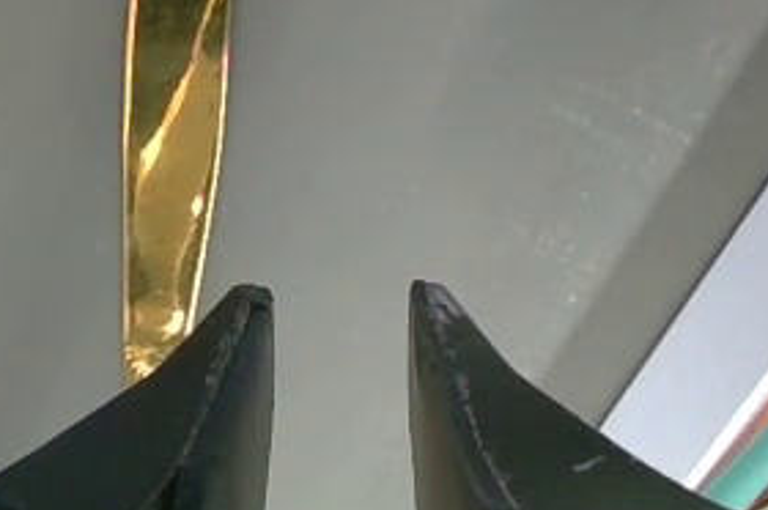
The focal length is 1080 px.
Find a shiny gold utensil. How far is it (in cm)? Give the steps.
Pixel: (179, 12)
Edge pixels: (127, 68), (226, 75)
Size in pixels = sqrt((226 - 127)**2 + (75 - 68)**2) = 99 px
True size ~ 1.9 cm
Distance from the camera = focal length * true size / size in pixels = 1080 * 1.9 / 99 = 20.7 cm
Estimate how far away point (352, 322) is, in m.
0.231
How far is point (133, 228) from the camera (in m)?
0.222
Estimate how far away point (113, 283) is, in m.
0.228
